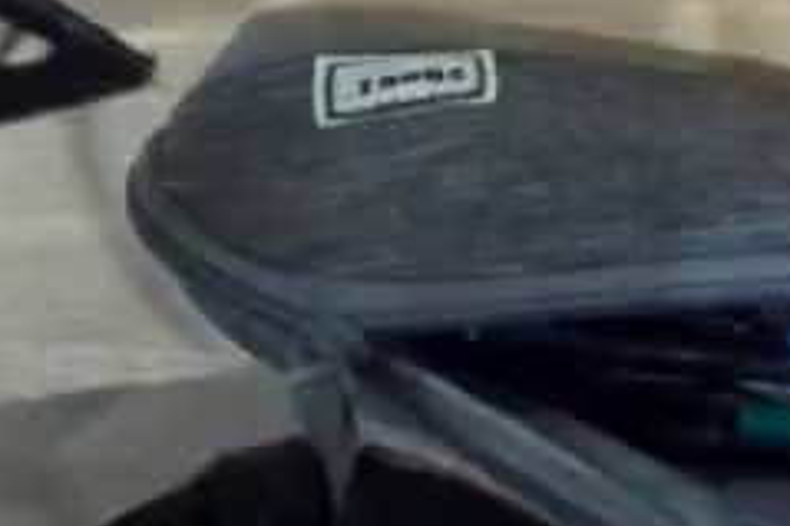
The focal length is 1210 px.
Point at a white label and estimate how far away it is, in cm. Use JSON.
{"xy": [365, 87], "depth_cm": 24.5}
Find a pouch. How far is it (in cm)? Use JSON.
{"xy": [424, 176], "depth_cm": 22.4}
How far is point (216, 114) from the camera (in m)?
0.252
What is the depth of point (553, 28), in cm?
28.2
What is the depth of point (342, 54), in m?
0.254
